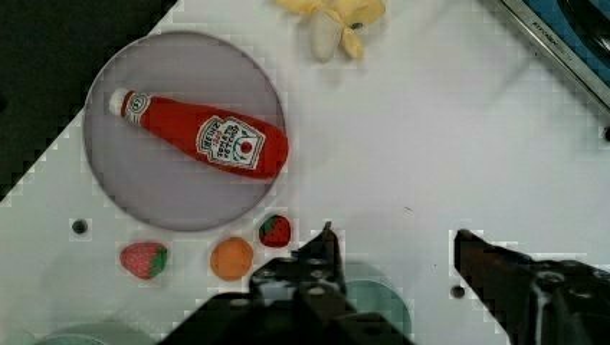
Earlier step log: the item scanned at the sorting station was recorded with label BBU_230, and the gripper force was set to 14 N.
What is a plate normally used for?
A plate is normally used for holding and serving food.
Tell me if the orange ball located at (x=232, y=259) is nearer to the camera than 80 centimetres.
yep
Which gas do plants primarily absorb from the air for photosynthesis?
Plants primarily absorb carbon dioxide from the air for photosynthesis.
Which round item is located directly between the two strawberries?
The orange round object
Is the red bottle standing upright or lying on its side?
The red bottle is lying on its side.
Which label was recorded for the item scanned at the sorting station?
The recorded label was BBU_230.
